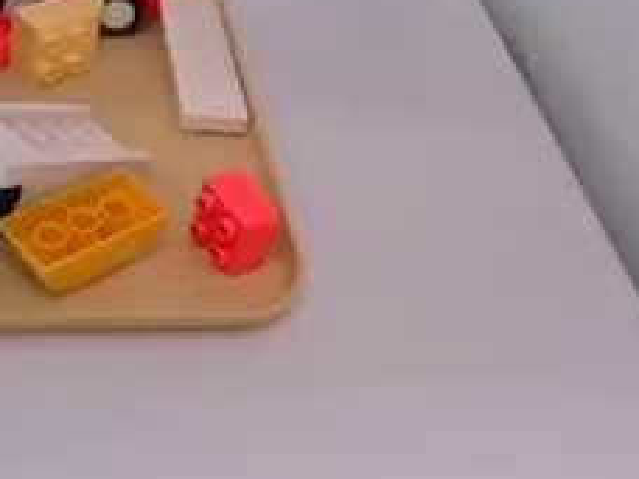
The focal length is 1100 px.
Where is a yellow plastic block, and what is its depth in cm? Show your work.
Pixel: (102, 222)
Edge pixels: (23, 262), (153, 196)
Size in pixels = √((153 − 23)² + (262 − 196)²) = 146 px
True size ≈ 6.2 cm
Depth = focal length × true size ÷ size in pixels = 1100 × 6.2 ÷ 146 = 46.7 cm
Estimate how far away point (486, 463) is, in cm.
45.0
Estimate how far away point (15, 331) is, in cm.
43.3
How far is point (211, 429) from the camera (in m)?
0.427
